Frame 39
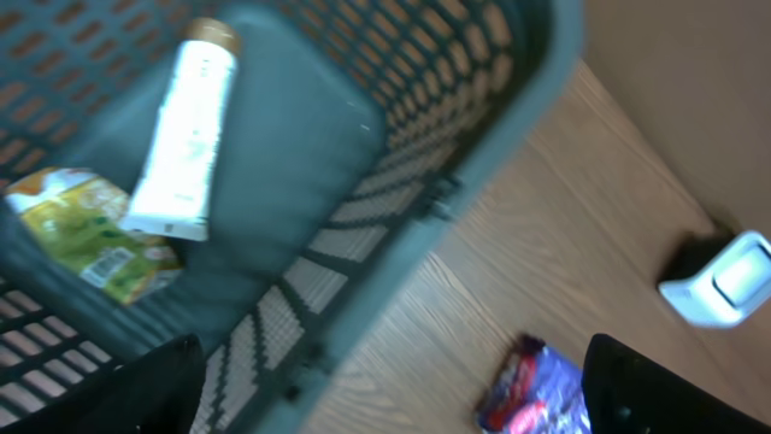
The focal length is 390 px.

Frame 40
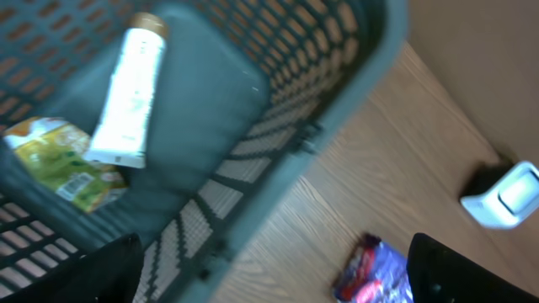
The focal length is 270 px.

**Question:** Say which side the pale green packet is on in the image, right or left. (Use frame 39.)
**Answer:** left

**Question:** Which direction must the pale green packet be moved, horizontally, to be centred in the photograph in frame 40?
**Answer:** right

